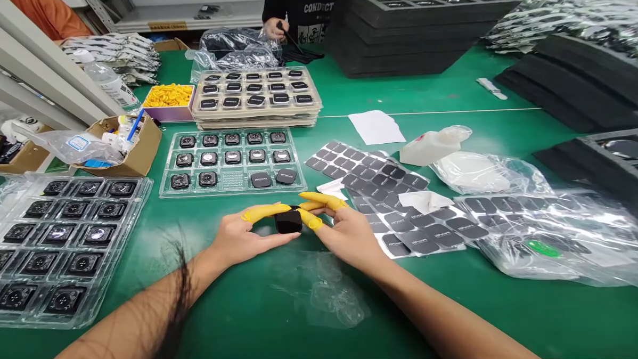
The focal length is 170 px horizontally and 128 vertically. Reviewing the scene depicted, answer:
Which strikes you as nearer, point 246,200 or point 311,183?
point 246,200

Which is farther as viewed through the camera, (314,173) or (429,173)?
(429,173)

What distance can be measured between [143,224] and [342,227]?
0.345m

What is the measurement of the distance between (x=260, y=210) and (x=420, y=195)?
333 mm

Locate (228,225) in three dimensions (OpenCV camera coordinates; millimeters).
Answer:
(-114, 81, 198)

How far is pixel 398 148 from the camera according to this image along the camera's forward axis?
0.504 metres

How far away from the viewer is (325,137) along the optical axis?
1.538 ft

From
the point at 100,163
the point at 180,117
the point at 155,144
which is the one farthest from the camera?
the point at 180,117

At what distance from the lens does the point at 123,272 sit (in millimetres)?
181

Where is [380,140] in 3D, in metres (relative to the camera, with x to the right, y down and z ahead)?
(0.136, -0.124, 0.499)

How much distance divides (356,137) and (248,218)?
39.5 centimetres

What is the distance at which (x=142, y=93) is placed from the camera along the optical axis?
0.386 metres

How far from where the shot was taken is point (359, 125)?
1.683 ft

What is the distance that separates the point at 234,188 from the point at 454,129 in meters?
0.418

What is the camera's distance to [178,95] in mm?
330

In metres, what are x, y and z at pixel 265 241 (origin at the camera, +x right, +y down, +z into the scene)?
(-0.071, 0.115, 0.225)

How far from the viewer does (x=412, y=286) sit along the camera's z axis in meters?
0.248

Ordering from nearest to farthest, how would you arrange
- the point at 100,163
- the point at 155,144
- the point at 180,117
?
the point at 100,163, the point at 155,144, the point at 180,117

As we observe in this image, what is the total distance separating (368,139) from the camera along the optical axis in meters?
0.495

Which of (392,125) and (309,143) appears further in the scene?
(392,125)

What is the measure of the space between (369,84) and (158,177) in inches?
28.92

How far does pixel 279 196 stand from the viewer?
341 mm

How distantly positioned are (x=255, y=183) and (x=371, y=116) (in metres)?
0.394
